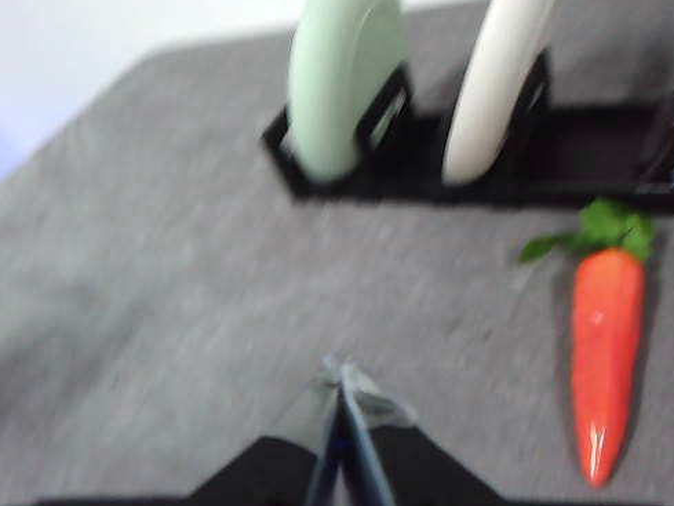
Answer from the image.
<question>Could you tell me how far to the left or right the carrot @ <614, 239> is from the fingers?
[A] right: 17.4 cm [B] left: 17.4 cm</question>
<answer>[A] right: 17.4 cm</answer>
